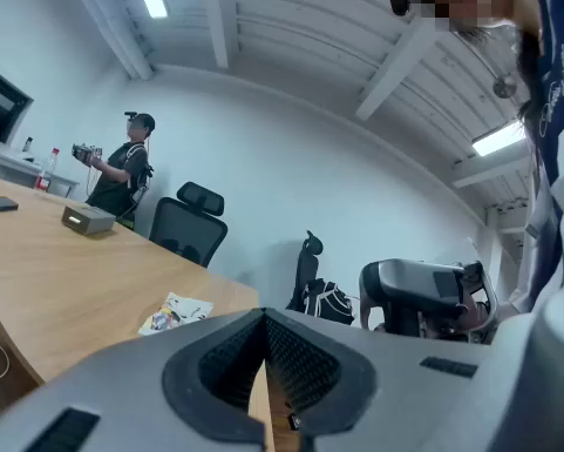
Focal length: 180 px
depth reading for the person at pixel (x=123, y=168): 0.99 metres
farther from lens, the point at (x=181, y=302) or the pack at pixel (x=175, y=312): the point at (x=181, y=302)
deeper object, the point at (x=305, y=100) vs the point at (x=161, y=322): the point at (x=305, y=100)
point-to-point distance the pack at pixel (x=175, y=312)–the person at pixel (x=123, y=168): 1.35 metres
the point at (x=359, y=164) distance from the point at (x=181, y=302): 2.12 metres
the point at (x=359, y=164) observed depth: 1.92 metres
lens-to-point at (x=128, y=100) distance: 1.53 metres
